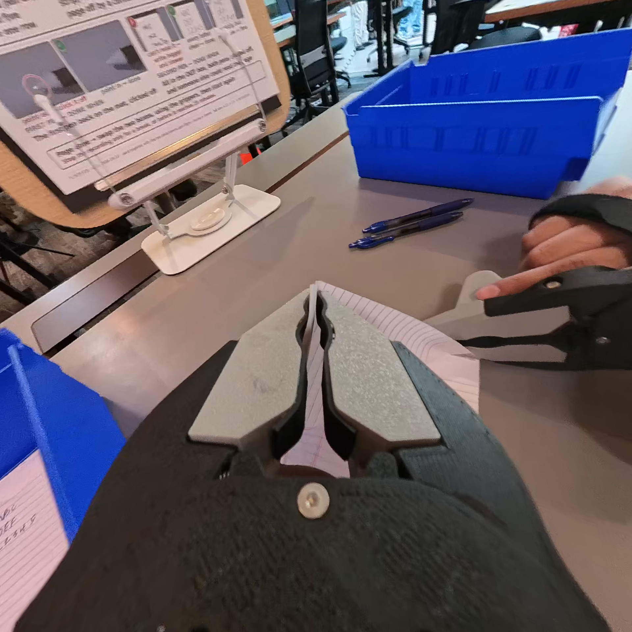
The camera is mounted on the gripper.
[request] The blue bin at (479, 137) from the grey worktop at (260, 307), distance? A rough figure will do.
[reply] The distance is about 32 centimetres.
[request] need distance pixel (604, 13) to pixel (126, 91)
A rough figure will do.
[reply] About 178 centimetres apart.
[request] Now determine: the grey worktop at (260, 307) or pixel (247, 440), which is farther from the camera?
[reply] The grey worktop at (260, 307) is deeper.
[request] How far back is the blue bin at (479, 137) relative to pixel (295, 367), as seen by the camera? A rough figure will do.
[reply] My estimate is 22 centimetres.
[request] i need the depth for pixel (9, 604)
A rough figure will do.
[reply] 18 centimetres from the camera.
